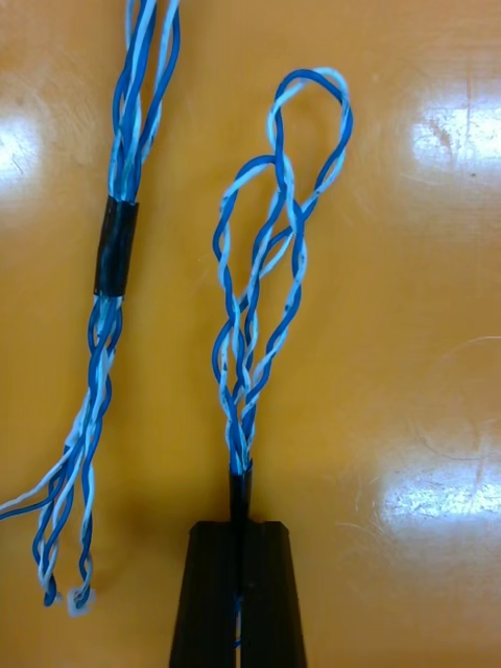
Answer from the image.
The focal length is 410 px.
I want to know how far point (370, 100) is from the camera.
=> Point (370, 100) sits about 76 millimeters away.
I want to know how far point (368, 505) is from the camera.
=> Point (368, 505) sits about 102 millimeters away.
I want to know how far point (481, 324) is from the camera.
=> Point (481, 324) sits about 90 millimeters away.
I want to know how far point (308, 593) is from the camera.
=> Point (308, 593) sits about 110 millimeters away.
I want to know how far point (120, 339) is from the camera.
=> Point (120, 339) sits about 86 millimeters away.
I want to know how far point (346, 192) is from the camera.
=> Point (346, 192) sits about 80 millimeters away.
